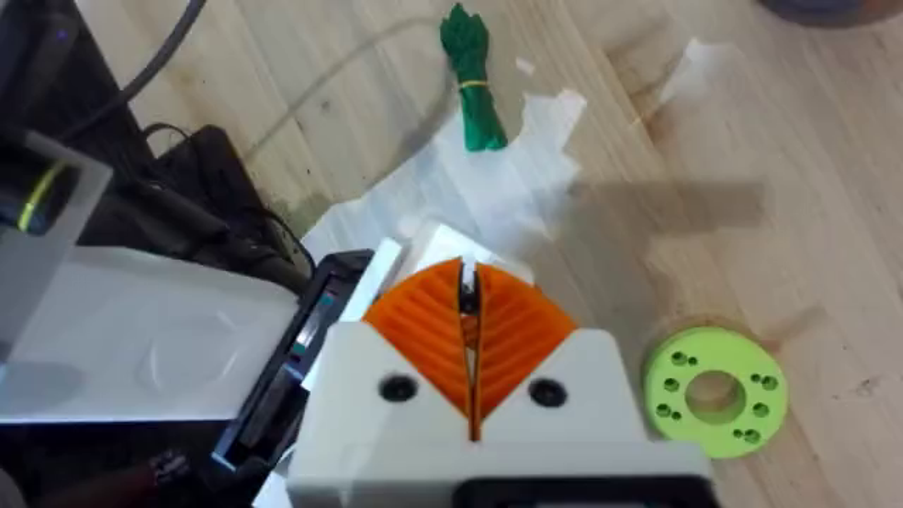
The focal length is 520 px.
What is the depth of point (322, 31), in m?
0.402
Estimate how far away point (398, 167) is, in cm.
40.0
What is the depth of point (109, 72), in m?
0.443
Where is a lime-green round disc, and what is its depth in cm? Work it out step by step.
Location: (731, 431)
Endpoints: (716, 328), (716, 457)
Size in pixels = 457 − 328 = 129 px
Physical size ≈ 9.0 cm
Distance from the camera = focal length × physical size ÷ size in pixels = 520 × 9.0 ÷ 129 = 36.3 cm
